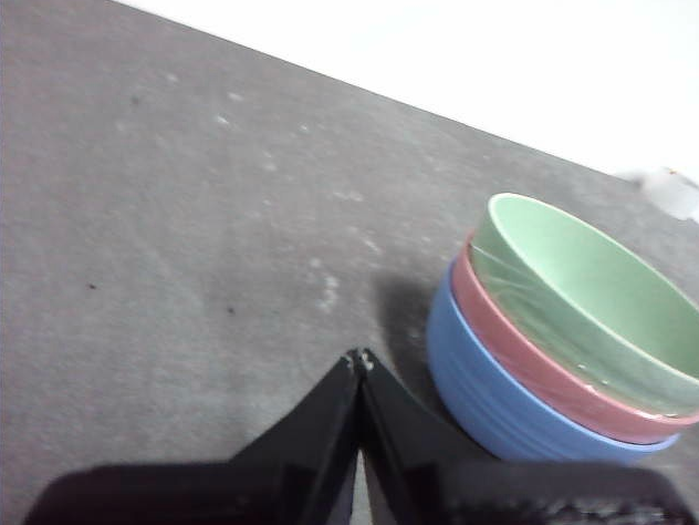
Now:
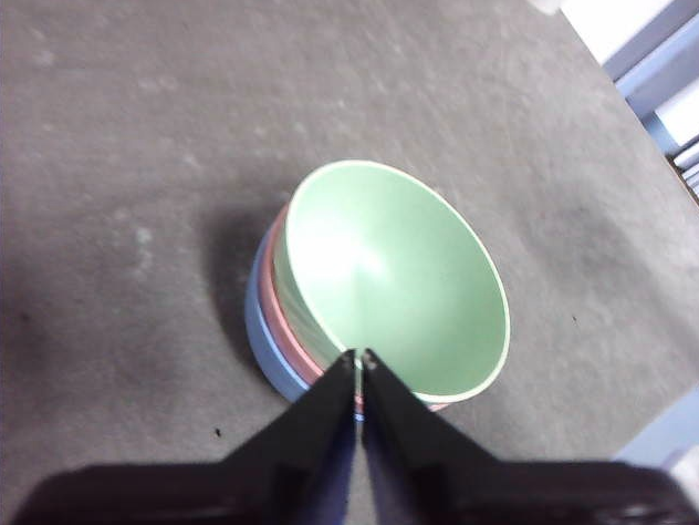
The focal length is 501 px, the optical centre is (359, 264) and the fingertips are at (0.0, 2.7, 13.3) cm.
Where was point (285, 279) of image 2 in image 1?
[497, 267]
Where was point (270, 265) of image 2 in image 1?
[469, 264]
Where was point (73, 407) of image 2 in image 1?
[260, 388]
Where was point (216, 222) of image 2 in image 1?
[390, 288]
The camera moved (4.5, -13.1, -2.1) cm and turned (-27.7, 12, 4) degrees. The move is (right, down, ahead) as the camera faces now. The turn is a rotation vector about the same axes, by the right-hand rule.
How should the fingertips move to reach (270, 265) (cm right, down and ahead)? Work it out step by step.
Same point in image 1: (469, 264)
Lens distortion: small
Without the rotation = (469, 264) rotated by (27.7, -12, -4) degrees = (358, -1)
Disparity in y = -1 - 265 = -266 px
Pixels from centre = -1 - 264 = -265 px
Depth = (focal length * move down - pixels from centre * move ahead) / disparity = (501 * (-13.1) - (-265) * (-2.1)) / (-266) = (-6563.1 - 556.5) / (-266) = -7119.6 / (-266) = 26.8 cm
Right of the camera = (x - centre x) * depth / focal length = (270 - 359) * 26.8 / 501 = -4.8 cm
Down from the camera = (y - centre y) * depth / focal length = (265 - 264) * 26.8 / 501 = 0.1 cm
Offset = (right, down, depth) - fingertips = (-4.8, 0.1, 26.8) - (0.0, 2.7, 13.3) = (-4.8, -2.6, 13.5) cm
Between the fingers? no
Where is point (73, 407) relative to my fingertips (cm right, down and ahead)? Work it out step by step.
Same point in image 1: (260, 388)
Lens distortion: small
Without the rotation = (260, 388) rotated by (27.7, -12, -4) degrees = (144, 151)
Disparity in y = 151 - 407 = -256 px
Pixels from centre = 151 - 264 = -113 px
Depth = (focal length * move down - pixels from centre * move ahead) / disparity = (501 * (-13.1) - (-113) * (-2.1)) / (-256) = (-6563.1 - 237.3) / (-256) = -6800.4 / (-256) = 26.6 cm
Right of the camera: about -15.0 cm
Down from the camera: about 7.5 cm
Offset = (right, down, depth) - fingertips = (-15.0, 7.5, 26.6) - (0.0, 2.7, 13.3) = (-15.0, 4.8, 13.3) cm
Between the fingers? no
